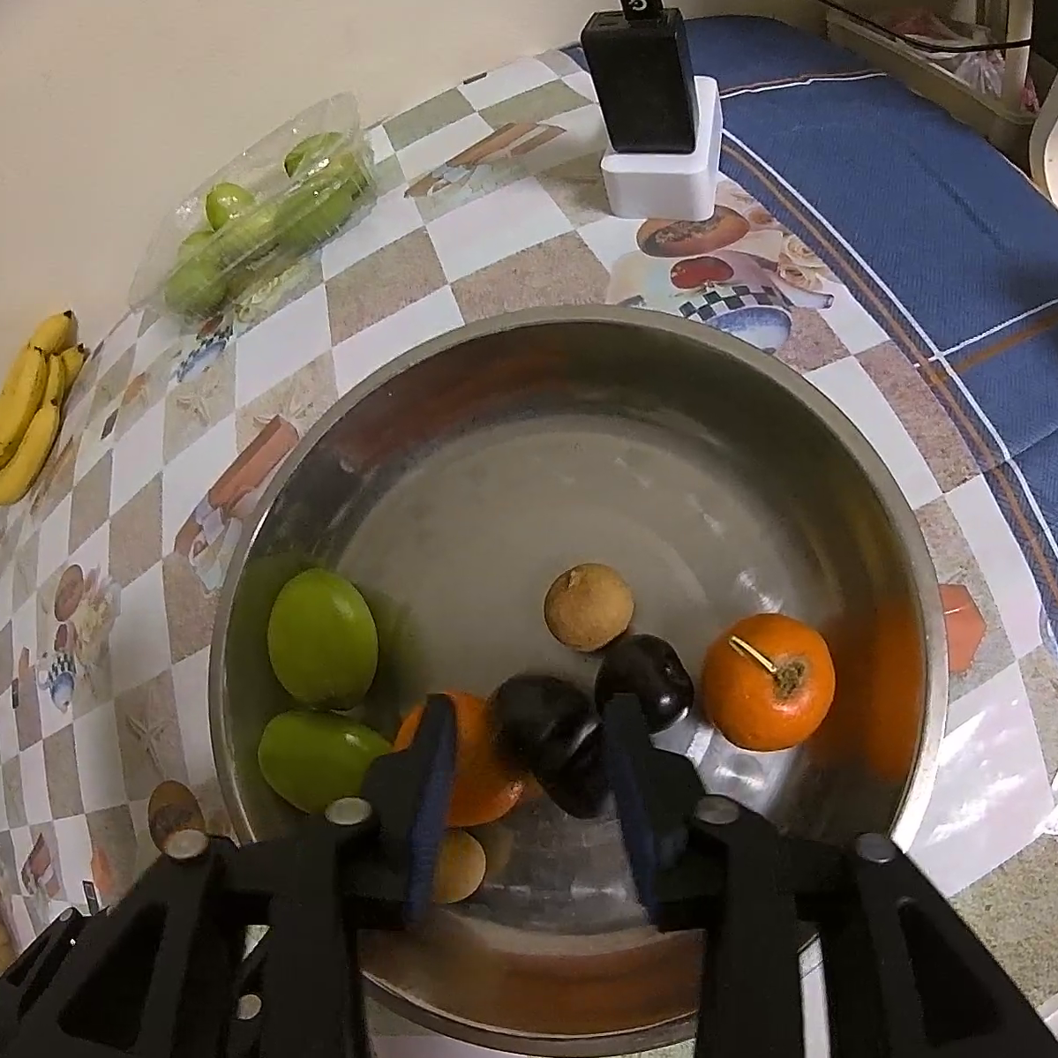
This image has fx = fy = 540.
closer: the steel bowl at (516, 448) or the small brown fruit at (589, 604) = small brown fruit
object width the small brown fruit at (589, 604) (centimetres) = 2.5
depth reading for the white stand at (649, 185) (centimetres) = 19.1
